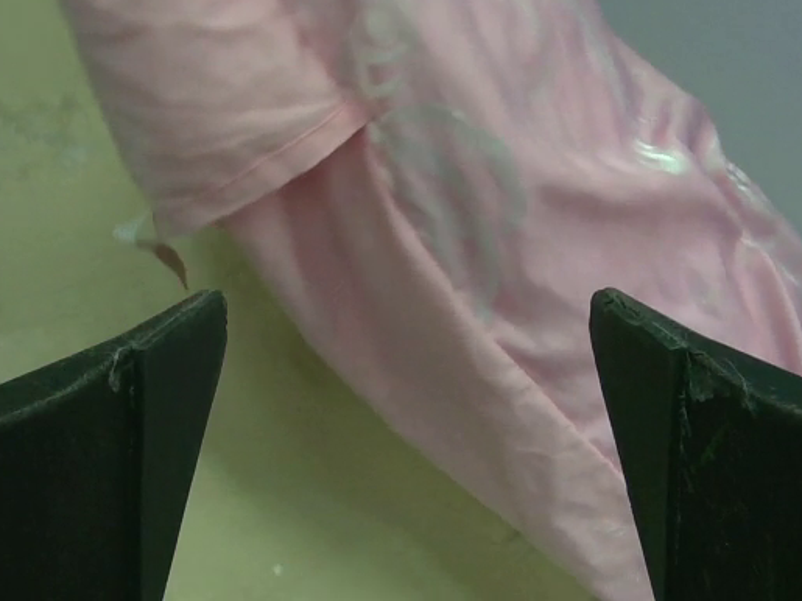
tcp to the pink fabric at column 358, row 64 along the approach axis, how far
around 0.105 m
Is the pointing axis of your fingers within 0.03 m of the pink fabric at column 358, row 64?
yes
